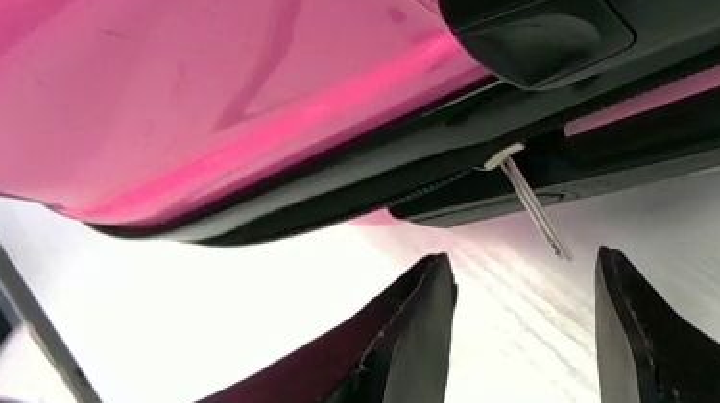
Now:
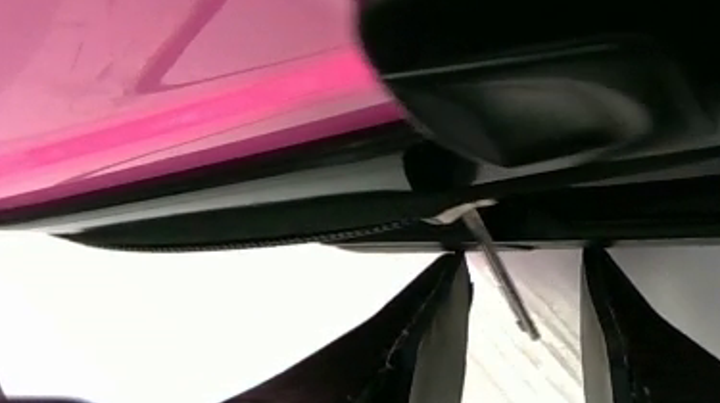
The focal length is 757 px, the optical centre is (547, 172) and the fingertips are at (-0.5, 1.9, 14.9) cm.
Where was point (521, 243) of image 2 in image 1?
[550, 189]
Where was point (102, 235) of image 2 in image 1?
[229, 234]
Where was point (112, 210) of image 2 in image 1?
[235, 208]
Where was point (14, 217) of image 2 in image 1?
[165, 227]
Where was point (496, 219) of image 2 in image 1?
[526, 169]
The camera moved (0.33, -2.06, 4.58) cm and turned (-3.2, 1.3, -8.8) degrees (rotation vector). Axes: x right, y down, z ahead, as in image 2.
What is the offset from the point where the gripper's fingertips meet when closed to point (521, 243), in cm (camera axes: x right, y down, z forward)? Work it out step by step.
Match in image 1: (550, 189)
Lens distortion: small
Without the rotation = (550, 189) rotated by (3.2, -1.3, 8.8) degrees = (533, 146)
Parallax in y = 146 - 243 = -97 px
Pixels from centre = 146 - 172 = -26 px
Depth = (focal length * move down - pixels from centre * move ahead) / parallax = (757 * (-2.06) - (-26) * 4.58) / (-97) = (-1559.42 - (-119.08)) / (-97) = -1440.34 / (-97) = 14.8 cm
Right of the camera = (x - centre x) * depth / focal length = (521 - 547) * 14.8 / 757 = -0.5 cm
Down from the camera = (y - centre y) * depth / focal length = (243 - 172) * 14.8 / 757 = 1.4 cm
Offset = (right, down, depth) - fingertips = (-0.5, 1.4, 14.8) - (-0.5, 1.9, 14.9) = (0.0, -0.5, -0.1) cm
Between the fingers? yes
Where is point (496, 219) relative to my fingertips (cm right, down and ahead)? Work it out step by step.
Match in image 1: (526, 169)
Lens distortion: small
Without the rotation = (526, 169) rotated by (3.2, -1.3, 8.8) degrees = (513, 122)
Parallax in y = 122 - 219 = -97 px
Pixels from centre = 122 - 172 = -50 px
Depth = (focal length * move down - pixels from centre * move ahead) / parallax = (757 * (-2.06) - (-50) * 4.58) / (-97) = (-1559.42 - (-229)) / (-97) = -1330.42 / (-97) = 13.7 cm
Right of the camera = (x - centre x) * depth / focal length = (496 - 547) * 13.7 / 757 = -0.9 cm
Down from the camera = (y - centre y) * depth / focal length = (219 - 172) * 13.7 / 757 = 0.9 cm
Offset = (right, down, depth) - fingertips = (-0.9, 0.9, 13.7) - (-0.5, 1.9, 14.9) = (-0.4, -1.0, -1.2) cm
Between the fingers? maybe
